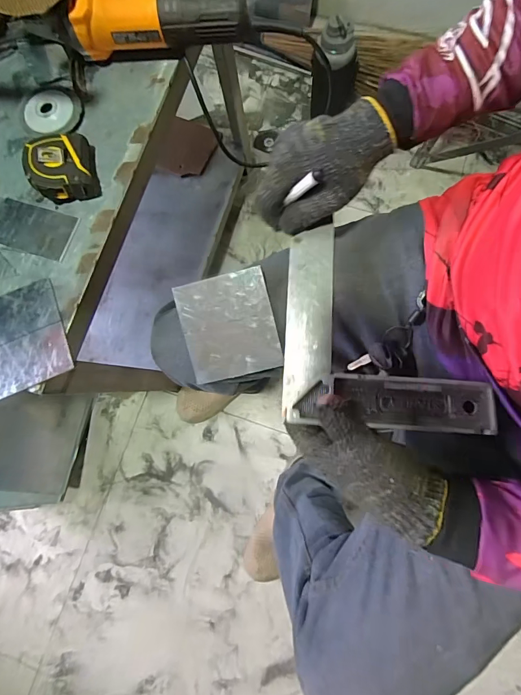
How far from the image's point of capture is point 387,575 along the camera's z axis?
0.42 meters

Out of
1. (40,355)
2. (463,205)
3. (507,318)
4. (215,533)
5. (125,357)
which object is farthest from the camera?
(215,533)

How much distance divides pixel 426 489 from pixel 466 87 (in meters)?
0.34

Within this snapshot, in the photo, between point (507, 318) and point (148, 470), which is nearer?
point (507, 318)

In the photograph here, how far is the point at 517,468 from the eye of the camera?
1.232ft

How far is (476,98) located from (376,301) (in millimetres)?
210

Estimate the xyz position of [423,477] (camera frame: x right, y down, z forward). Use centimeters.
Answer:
(13.5, 10.0, 32.8)

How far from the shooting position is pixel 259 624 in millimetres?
899

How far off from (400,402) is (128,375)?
0.42m

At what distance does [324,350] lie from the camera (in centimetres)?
35.6

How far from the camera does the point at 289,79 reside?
99.6 centimetres

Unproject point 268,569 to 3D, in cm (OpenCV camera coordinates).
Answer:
(2.1, 43.1, 86.0)

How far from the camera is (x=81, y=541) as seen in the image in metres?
0.93

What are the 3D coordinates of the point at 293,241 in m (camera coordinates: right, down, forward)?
(0.034, -0.112, 0.370)

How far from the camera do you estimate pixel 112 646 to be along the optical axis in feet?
2.93

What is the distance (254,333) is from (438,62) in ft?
1.00

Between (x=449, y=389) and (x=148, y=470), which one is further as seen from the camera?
(x=148, y=470)

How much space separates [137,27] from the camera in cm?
40.0

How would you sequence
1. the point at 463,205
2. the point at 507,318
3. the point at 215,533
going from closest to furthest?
the point at 507,318
the point at 463,205
the point at 215,533

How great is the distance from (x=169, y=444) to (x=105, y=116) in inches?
27.81

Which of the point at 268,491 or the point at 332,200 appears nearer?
the point at 332,200

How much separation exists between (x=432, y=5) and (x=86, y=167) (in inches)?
42.94

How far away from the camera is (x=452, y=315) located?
355mm
